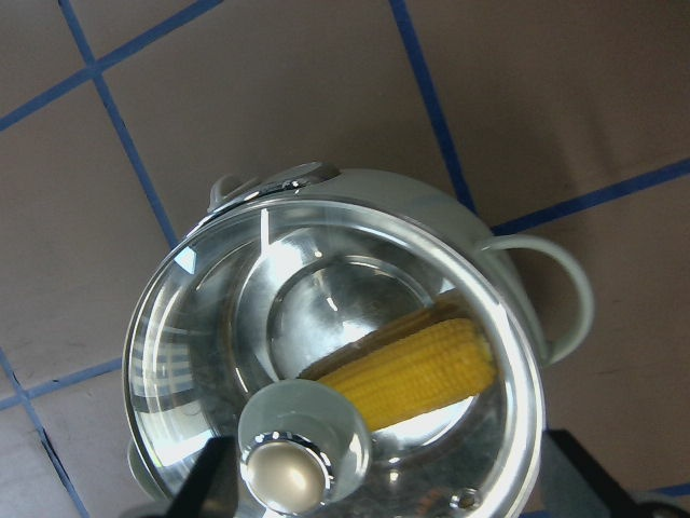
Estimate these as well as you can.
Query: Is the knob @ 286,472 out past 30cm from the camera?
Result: Nope
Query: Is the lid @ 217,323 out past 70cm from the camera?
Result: Nope
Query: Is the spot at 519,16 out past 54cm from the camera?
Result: Nope
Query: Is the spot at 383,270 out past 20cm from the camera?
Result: Yep
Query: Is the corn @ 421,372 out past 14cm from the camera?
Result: Yep
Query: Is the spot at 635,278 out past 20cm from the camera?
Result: Yep
